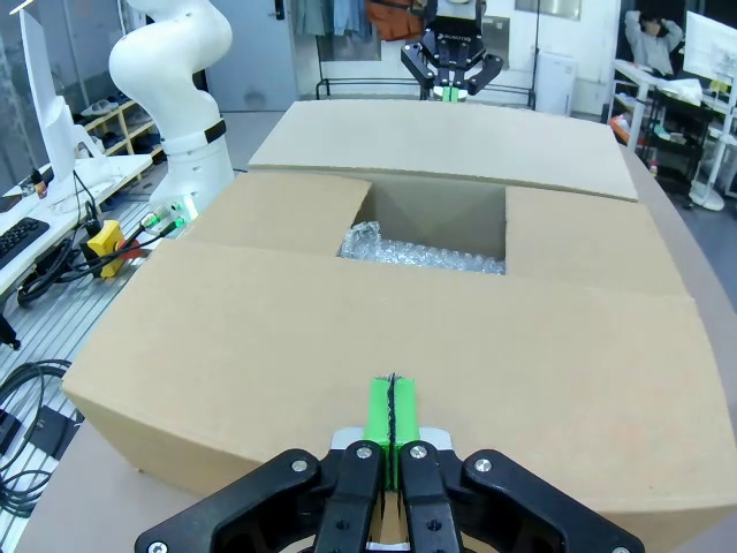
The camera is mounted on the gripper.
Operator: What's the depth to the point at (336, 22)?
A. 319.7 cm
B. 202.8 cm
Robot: A
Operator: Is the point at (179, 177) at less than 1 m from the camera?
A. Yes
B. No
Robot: A
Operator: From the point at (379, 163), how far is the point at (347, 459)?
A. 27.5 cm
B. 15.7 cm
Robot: A
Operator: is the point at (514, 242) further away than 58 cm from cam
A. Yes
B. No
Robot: B
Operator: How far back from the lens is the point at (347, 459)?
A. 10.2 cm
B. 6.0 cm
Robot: A
